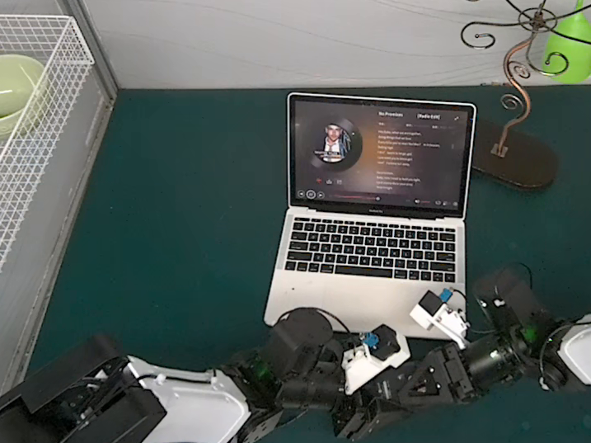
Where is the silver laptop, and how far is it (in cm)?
(377, 227), 101.9 cm
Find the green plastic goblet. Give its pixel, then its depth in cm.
(569, 40), 86.1 cm
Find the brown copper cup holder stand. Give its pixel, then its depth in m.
(542, 22), 0.887 m
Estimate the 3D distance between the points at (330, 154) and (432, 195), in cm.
18.5
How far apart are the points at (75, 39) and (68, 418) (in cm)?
48.6
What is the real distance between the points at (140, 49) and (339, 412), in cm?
79.2
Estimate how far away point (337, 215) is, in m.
1.032
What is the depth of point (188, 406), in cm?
53.6
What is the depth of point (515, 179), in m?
1.074
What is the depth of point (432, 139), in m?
0.985
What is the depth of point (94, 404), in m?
0.504
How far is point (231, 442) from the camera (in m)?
0.643
